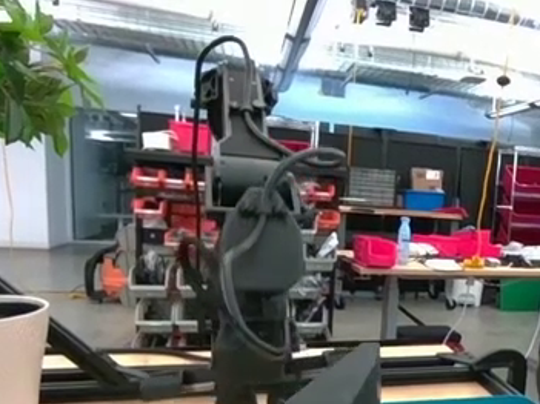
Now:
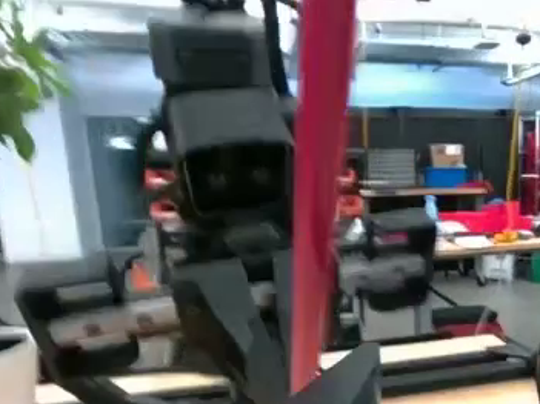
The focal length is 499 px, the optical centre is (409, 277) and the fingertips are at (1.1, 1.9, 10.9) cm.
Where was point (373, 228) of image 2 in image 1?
[347, 242]
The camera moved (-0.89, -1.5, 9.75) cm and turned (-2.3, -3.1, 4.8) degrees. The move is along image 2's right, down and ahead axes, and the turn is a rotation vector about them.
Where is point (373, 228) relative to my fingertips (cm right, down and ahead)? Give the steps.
Same point in image 1: (347, 242)
Lens distortion: small
Corrected for the turn = (347, 242) rotated by (2.3, 3.1, -4.8) degrees = (371, 226)
Disparity in x = 371 - 373 = -2 px, too small to triangulate
Depth: about 26.0 cm
Right of the camera = (x - centre x) * depth / focal length = (373 - 409) * 26.0 / 499 = -1.9 cm
Down from the camera = (y - centre y) * depth / focal length = (228 - 277) * 26.0 / 499 = -2.6 cm
From the fingertips = (right, down, depth) - fingertips = (-1.9, -2.6, 26.0) - (1.1, 1.9, 10.9) = (-3.0, -4.5, 15.1) cm
Would the fingertips close on that exact spot? no
